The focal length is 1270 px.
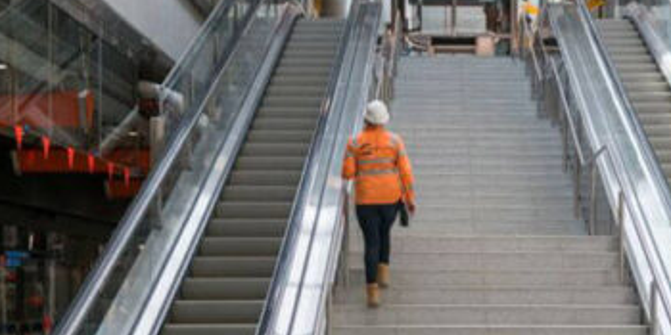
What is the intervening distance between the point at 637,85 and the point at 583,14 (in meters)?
1.81

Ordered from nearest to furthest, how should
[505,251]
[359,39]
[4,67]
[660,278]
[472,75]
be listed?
[660,278], [505,251], [4,67], [359,39], [472,75]

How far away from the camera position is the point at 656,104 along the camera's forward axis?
507 inches

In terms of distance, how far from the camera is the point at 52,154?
14.0m

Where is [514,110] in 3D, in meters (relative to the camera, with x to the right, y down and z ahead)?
(2.28, -0.74, 16.10)

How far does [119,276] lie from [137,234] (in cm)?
46

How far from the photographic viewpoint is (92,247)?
19.0m

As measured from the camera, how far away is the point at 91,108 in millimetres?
14893

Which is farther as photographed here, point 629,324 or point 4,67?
point 4,67

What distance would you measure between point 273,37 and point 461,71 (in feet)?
13.1

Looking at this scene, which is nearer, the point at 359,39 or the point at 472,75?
the point at 359,39

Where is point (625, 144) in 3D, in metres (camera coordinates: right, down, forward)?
(2.40, -0.19, 10.35)

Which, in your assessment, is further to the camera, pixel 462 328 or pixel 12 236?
pixel 12 236

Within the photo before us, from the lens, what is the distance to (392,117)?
1528 cm

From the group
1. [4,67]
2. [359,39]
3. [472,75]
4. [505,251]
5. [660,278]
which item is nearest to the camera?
[660,278]

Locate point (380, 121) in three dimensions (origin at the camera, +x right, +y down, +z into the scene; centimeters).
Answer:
(34, -34, 948)

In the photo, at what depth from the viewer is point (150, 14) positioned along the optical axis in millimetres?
18288

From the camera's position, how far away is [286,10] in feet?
57.5

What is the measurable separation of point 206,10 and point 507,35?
1672cm

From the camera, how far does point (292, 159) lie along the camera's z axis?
1179cm

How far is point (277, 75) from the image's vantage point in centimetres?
1478

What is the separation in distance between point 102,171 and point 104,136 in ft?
1.57

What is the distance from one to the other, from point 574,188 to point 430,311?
13.0 ft
